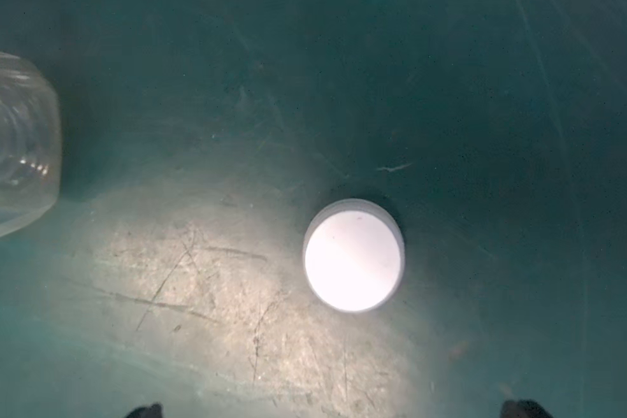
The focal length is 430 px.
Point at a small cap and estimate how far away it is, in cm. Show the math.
Position in the image: (353, 241)
Endpoints: (303, 255), (404, 255)
Apparent size = 404 − 303 = 101 px
True size ≈ 3.9 cm
Depth = focal length × true size / apparent size = 430 × 3.9 / 101 = 16.6 cm
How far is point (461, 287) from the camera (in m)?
0.174
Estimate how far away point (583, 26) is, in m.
0.161
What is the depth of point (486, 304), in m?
0.174
